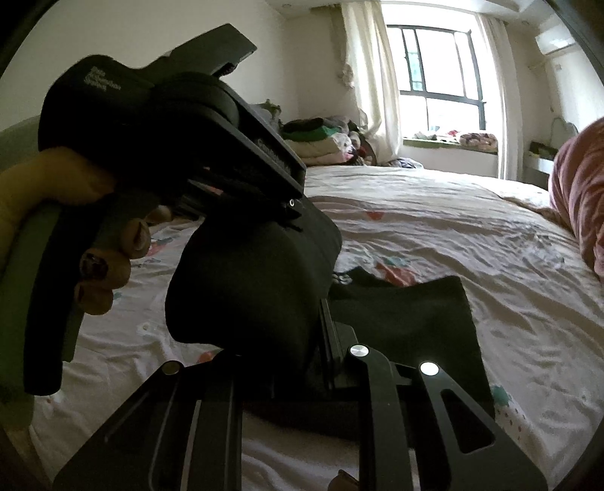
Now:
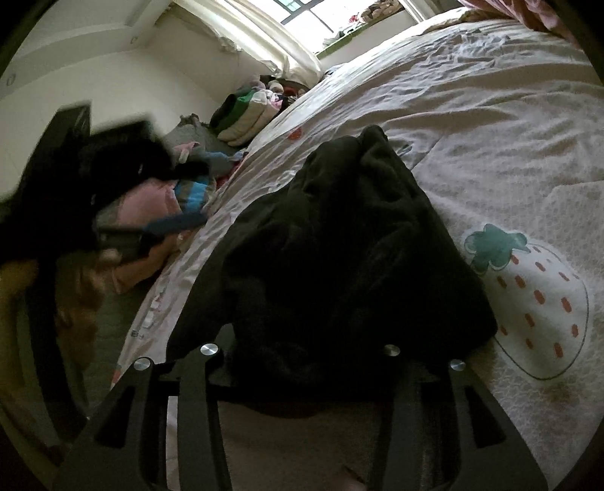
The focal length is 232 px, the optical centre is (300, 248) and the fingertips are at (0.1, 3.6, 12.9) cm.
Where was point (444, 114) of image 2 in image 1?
[499, 303]
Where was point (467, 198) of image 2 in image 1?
[493, 366]
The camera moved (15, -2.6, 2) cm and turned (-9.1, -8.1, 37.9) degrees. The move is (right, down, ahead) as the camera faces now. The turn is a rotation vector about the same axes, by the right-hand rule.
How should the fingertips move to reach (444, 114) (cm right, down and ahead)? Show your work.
Same point in image 1: (499, 303)
Lens distortion: too large to triangulate
Depth by eye ≈ 16.2 cm
Right of the camera ≈ 13.7 cm
Down from the camera ≈ -12.7 cm
Offset = (right, down, depth) - fingertips = (13.7, -12.7, 16.2) - (0.1, 3.6, 12.9) = (13.6, -16.3, 3.3) cm
Between the fingers? no
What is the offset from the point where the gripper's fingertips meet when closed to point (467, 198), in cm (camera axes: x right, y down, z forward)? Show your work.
Same point in image 1: (493, 366)
Lens distortion: too large to triangulate
Depth by eye ≈ 11.1 cm
Right of the camera ≈ 10.1 cm
Down from the camera ≈ -3.0 cm
Offset = (right, down, depth) - fingertips = (10.1, -3.0, 11.1) - (0.1, 3.6, 12.9) = (10.0, -6.6, -1.8) cm
Between the fingers? no
